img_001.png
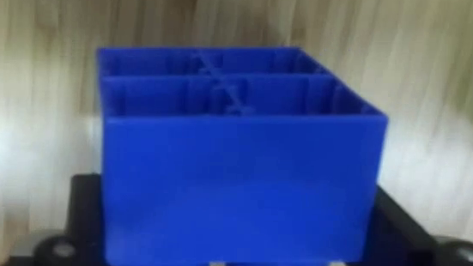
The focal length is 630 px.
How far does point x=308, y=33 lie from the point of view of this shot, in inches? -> 8.1
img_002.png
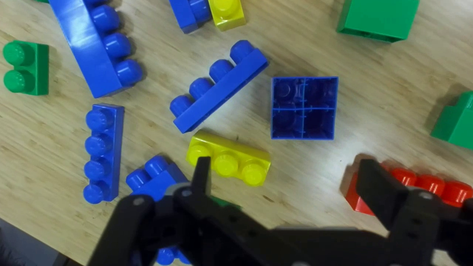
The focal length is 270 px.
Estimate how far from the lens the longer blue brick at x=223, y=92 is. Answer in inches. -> 12.0
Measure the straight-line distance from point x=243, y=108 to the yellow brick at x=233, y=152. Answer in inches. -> 2.4
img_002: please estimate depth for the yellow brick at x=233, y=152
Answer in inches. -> 12.2
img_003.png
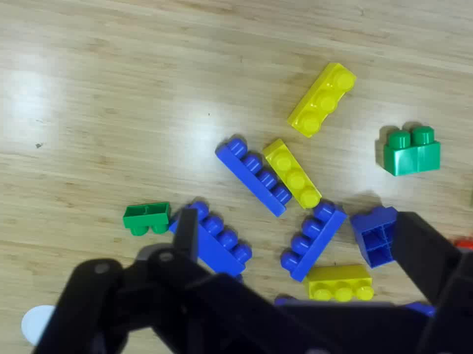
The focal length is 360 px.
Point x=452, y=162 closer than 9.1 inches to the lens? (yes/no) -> No
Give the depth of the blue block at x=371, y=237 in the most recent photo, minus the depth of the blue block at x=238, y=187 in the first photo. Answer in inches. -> 15.4
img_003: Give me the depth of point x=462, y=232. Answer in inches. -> 22.6
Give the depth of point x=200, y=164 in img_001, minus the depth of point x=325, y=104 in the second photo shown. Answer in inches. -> -5.7
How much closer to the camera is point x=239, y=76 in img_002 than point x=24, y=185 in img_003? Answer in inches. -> 8.9
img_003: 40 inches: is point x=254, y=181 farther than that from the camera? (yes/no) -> No
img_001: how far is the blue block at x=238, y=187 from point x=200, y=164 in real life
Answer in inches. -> 0.4
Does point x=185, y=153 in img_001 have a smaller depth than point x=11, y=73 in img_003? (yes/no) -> Yes
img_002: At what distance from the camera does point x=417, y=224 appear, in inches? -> 3.6
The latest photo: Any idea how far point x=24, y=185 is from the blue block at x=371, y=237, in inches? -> 20.1
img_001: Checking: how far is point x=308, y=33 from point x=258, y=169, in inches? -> 3.1
